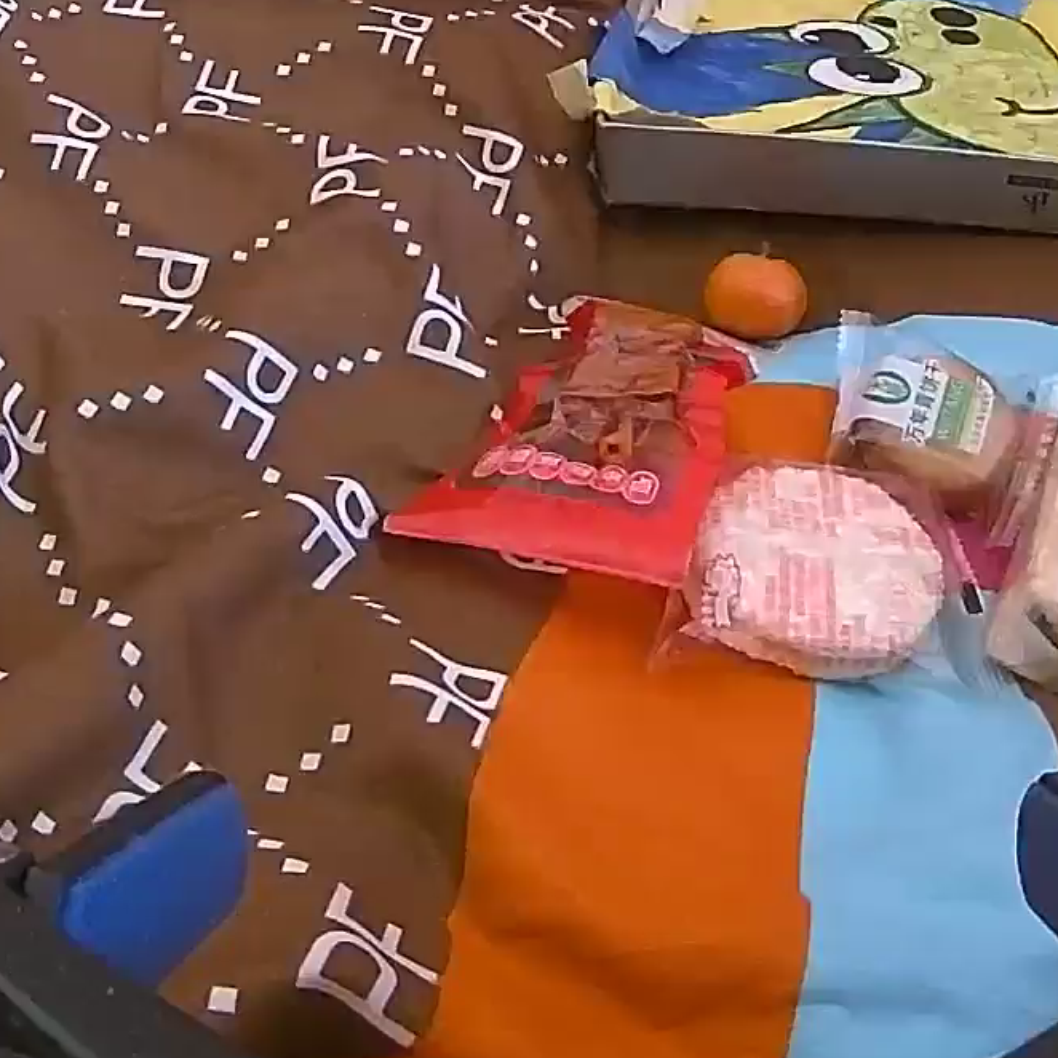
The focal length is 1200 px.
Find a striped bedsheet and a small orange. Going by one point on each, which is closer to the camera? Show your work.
Striped bedsheet: pixel (635, 833), depth ≈ 24.2 cm
Small orange: pixel (756, 291), depth ≈ 40.9 cm
Compare the depths: 24.2 < 40.9
Closer: striped bedsheet
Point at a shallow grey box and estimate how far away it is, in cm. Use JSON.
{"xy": [1002, 202], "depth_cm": 42.5}
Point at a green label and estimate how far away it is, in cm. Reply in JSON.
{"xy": [929, 417], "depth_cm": 35.5}
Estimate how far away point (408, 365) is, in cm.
35.5
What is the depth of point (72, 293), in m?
0.34
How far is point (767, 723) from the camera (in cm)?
28.7
